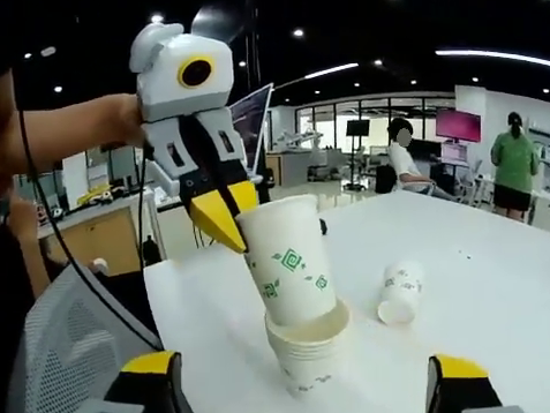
What's the depth of the topmost white paper cup at 285,255 in this frame? (in centimetres) Leave out the unit.
15.9
I'm about to grab the topmost white paper cup at 285,255. How wide is it? (in centimetres) Leave out the unit.
5.5
